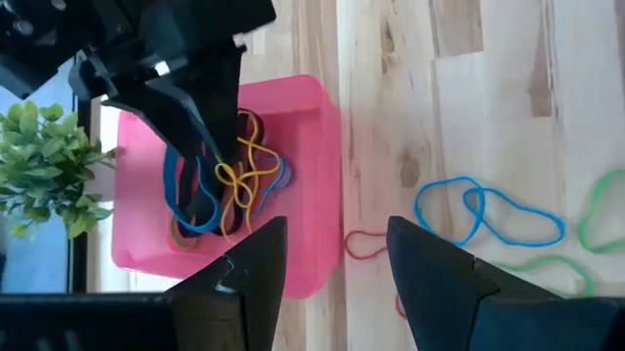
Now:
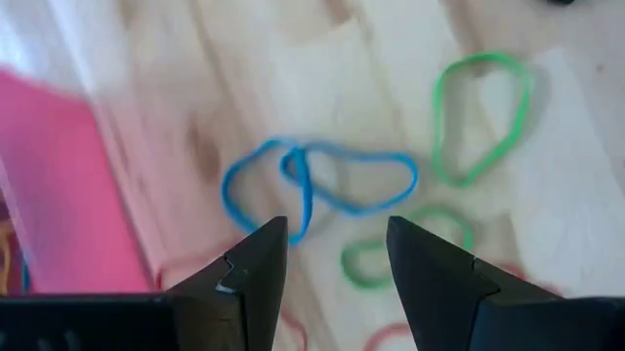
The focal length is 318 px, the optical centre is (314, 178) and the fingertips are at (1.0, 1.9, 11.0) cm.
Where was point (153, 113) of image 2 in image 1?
[383, 133]
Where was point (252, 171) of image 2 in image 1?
[439, 191]
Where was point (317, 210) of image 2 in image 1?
[478, 232]
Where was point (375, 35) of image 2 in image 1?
[563, 132]
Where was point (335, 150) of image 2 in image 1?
[507, 198]
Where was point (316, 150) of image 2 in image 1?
[493, 194]
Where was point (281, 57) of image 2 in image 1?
[488, 125]
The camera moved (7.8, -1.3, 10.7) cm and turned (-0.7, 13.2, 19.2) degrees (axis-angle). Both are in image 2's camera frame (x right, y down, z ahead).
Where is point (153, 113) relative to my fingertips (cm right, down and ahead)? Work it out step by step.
In image 1: (383, 133)
Lens distortion: small
With the camera's turn undone = (383, 133) rotated by (0.7, -13.2, -19.2) degrees = (291, 122)
Disparity in x = 291 − 153 = 138 px
Pixels from centre = 291 − 314 = -23 px
Depth = (focal length × move right − pixels from centre × move ahead) / disparity = (318 × 7.8 − (-23) × 10.7) / 138 = (2480.4 − (-246.1)) / 138 = 2726.5 / 138 = 19.8 cm
Right of the camera = (x − centre x) × depth / focal length = (153 − 314) × 19.8 / 318 = -10.0 cm
Down from the camera = (y − centre y) × depth / focal length = (113 − 178) × 19.8 / 318 = -4.0 cm
From the fingertips = (right, down, depth) − fingertips = (-10.0, -4.0, 19.8) − (1.0, 1.9, 11.0) = (-11.0, -5.9, 8.8) cm
Between the fingers? no
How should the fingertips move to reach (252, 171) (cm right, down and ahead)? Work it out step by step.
In image 1: (439, 191)
Lens distortion: small
With the camera's turn undone = (439, 191) rotated by (0.7, -13.2, -19.2) degrees = (358, 159)
Disparity in x = 358 − 252 = 106 px
Pixels from centre = 358 − 314 = 44 px
Depth = (focal length × move right − pixels from centre × move ahead) / disparity = (318 × 7.8 − 44 × 10.7) / 106 = (2480.4 − 470.8) / 106 = 2009.6 / 106 = 19.0 cm
Right of the camera = (x − centre x) × depth / focal length = (252 − 314) × 19.0 / 318 = -3.7 cm
Down from the camera = (y − centre y) × depth / focal length = (171 − 178) × 19.0 / 318 = -0.4 cm
From the fingertips = (right, down, depth) − fingertips = (-3.7, -0.4, 19.0) − (1.0, 1.9, 11.0) = (-4.7, -2.3, 8.0) cm
Between the fingers? no
